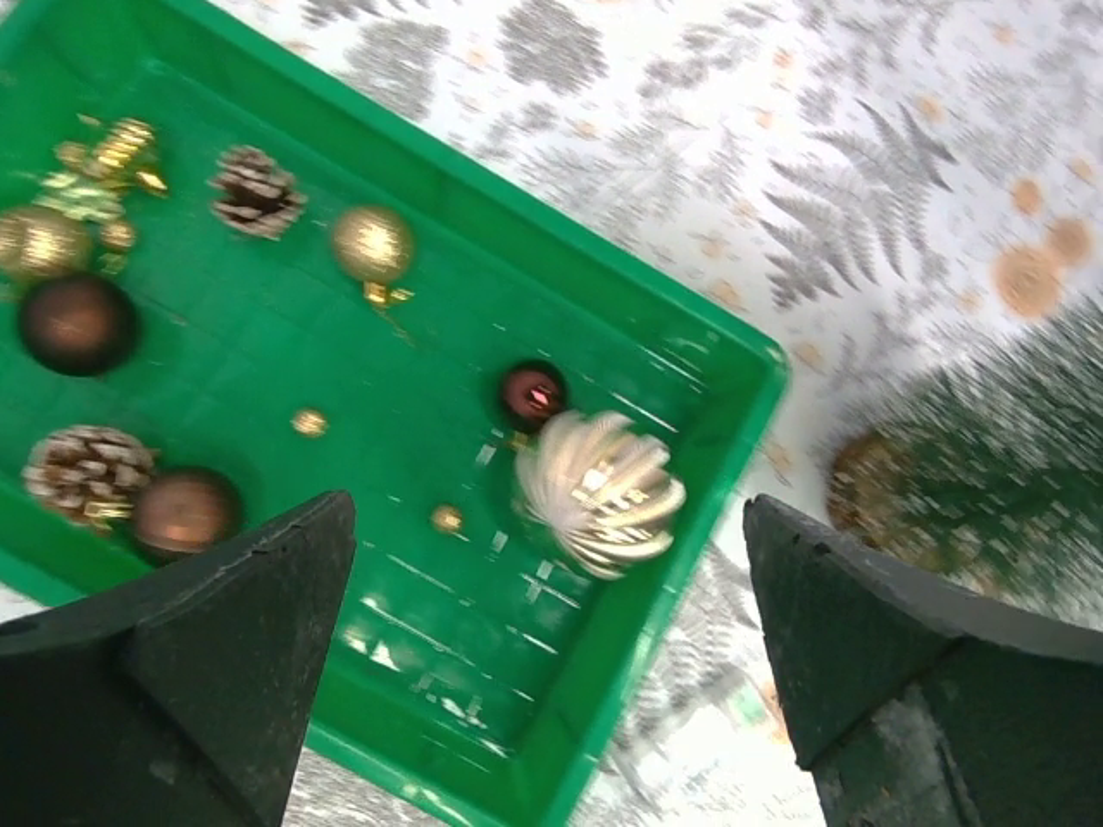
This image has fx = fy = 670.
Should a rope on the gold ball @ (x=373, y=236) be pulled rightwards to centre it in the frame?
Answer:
Yes.
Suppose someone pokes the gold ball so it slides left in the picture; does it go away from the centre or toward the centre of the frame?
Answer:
Away from the centre.
